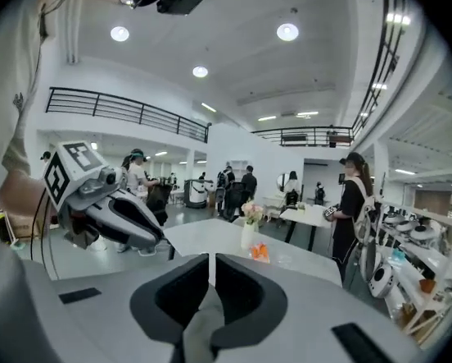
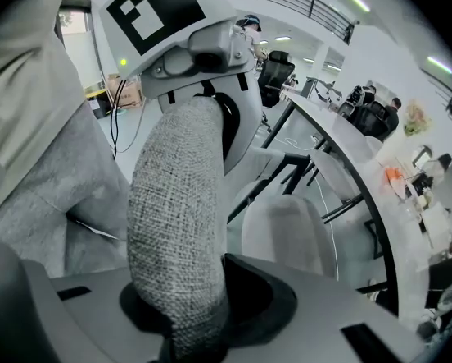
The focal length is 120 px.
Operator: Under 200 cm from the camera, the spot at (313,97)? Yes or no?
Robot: no
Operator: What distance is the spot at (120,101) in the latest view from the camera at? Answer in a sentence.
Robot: From where the picture was taken, the spot at (120,101) in the latest view is about 180 cm away.
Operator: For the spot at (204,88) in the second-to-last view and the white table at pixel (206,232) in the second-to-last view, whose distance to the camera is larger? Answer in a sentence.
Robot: Ranking the spot at (204,88) in the second-to-last view and the white table at pixel (206,232) in the second-to-last view by depth, the farther comes out as the spot at (204,88) in the second-to-last view.
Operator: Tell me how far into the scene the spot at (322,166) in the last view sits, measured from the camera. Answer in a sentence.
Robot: Measured from the camera, the spot at (322,166) in the last view is 72 cm away.
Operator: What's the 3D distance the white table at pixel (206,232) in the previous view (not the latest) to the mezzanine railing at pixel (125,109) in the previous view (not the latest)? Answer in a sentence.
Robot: The straight-line distance between the white table at pixel (206,232) in the previous view (not the latest) and the mezzanine railing at pixel (125,109) in the previous view (not the latest) is 416 cm.
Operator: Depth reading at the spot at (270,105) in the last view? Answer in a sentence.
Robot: The z-distance from the camera to the spot at (270,105) in the last view is 160 cm.
